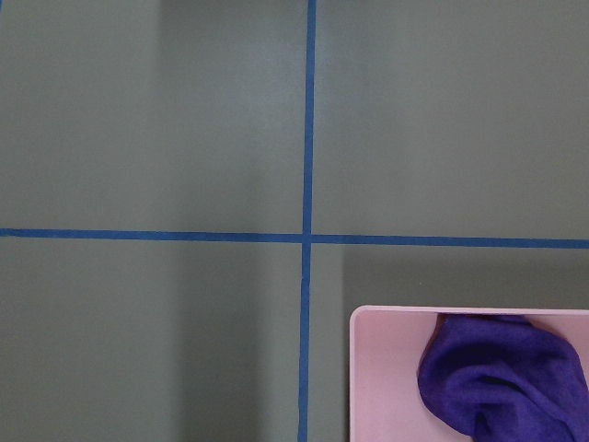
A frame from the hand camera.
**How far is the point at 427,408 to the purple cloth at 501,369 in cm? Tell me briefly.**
Approximately 8.6 centimetres.

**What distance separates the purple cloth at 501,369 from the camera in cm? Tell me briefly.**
About 40.6 centimetres from the camera.

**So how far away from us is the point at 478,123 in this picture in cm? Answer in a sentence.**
The point at 478,123 sits about 49.8 centimetres away.

